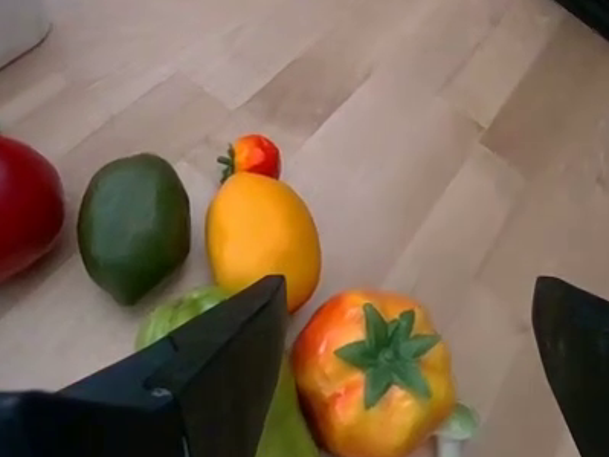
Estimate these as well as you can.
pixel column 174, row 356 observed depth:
8 centimeters.
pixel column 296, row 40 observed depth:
36 centimeters.
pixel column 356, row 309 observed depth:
23 centimeters.
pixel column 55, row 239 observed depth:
25 centimeters.
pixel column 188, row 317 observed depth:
21 centimeters.
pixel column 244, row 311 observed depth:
9 centimeters.
